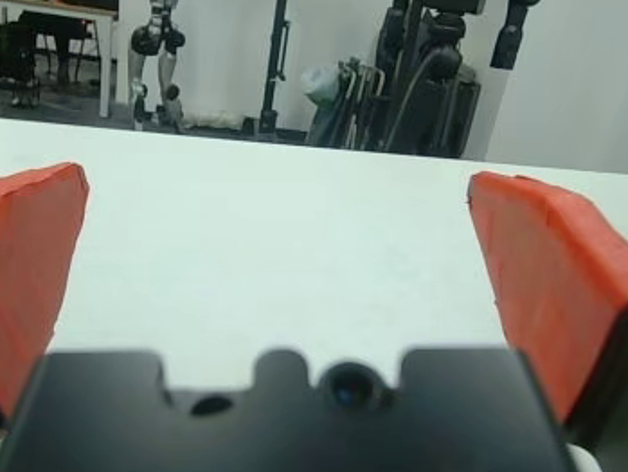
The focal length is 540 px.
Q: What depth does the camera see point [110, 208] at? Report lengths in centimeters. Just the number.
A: 39.7
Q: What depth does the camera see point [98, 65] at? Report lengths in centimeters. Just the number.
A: 352.0
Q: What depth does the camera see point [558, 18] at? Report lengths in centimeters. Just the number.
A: 307.5
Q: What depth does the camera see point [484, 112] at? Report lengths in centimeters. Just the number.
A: 330.5
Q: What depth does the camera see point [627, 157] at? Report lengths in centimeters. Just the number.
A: 340.1
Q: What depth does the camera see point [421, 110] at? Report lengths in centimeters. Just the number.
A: 296.1
